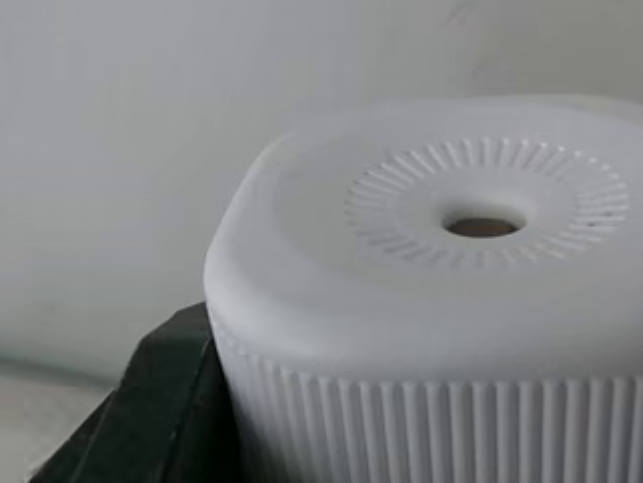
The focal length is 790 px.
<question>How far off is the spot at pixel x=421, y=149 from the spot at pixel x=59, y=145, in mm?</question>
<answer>That's roughly 170 millimeters.</answer>
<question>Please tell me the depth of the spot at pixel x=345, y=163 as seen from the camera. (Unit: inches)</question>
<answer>3.6 inches.</answer>
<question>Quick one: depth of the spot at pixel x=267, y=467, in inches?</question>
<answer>Depth: 2.9 inches.</answer>
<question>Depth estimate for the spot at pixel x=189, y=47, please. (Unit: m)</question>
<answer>Approximately 0.219 meters.</answer>
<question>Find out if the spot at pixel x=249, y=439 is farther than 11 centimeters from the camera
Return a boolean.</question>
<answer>false</answer>
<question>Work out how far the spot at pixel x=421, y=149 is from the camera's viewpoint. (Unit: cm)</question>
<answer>Depth: 9.4 centimeters.</answer>
